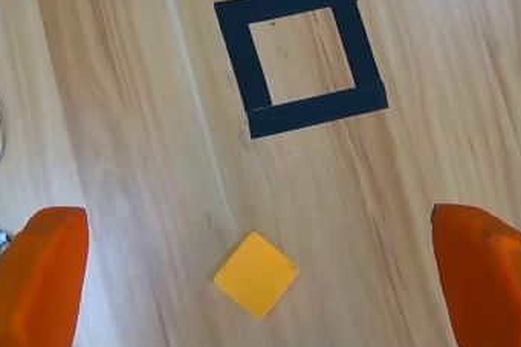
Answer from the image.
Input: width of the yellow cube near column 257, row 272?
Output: Around 4.0 cm, I'd say.
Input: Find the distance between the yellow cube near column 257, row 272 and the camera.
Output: Close to 38.2 cm.
